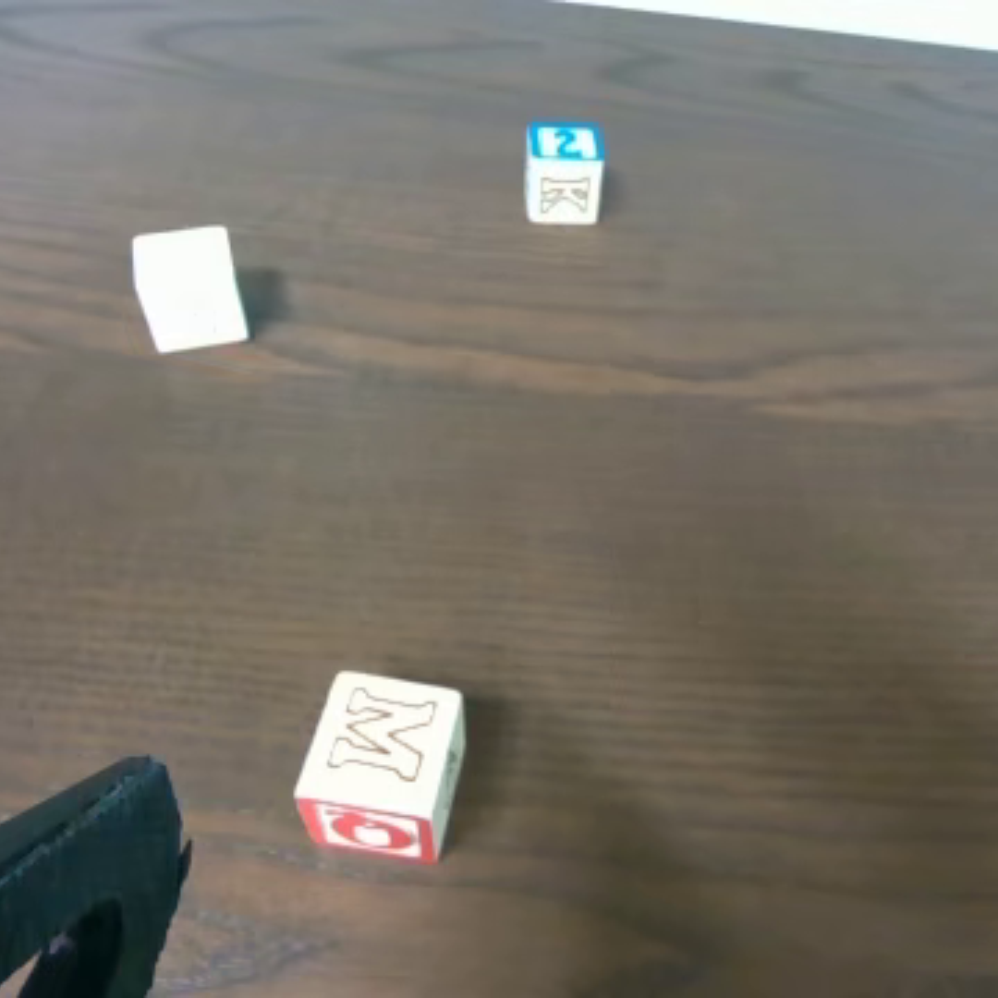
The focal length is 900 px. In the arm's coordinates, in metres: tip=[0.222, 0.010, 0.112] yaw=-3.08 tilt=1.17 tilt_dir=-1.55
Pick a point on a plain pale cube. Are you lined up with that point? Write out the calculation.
Plain pale cube: at (189, 292)
Where the gripper would land if it went straight down: below the picture
Offset right in the picture ≈ -0.131 m
Offset up in the picture ≈ 0.213 m
Picture right, in the arm's axes = (cos(yaw), sin(yaw)) = (cos(-3.08), sin(-3.08)) = (-0.998, -0.062)
Picture up, in the arm's axes = (-sin(yaw), cos(yaw)) = (0.062, -0.998)
Move = offset right * picture right + offset up * picture up = -0.131 * (-0.998, -0.062) + 0.213 * (0.062, -0.998) = (0.144, -0.204) m
New position = tip + move = (0.222, 0.010) + (0.144, -0.204) = (0.366, -0.194) m
Distance to move = sqrt(0.144^2 + (-0.204)^2) = 0.250 m
Lined up (within 0.02 m)? 0.250 >= 0.02, so no
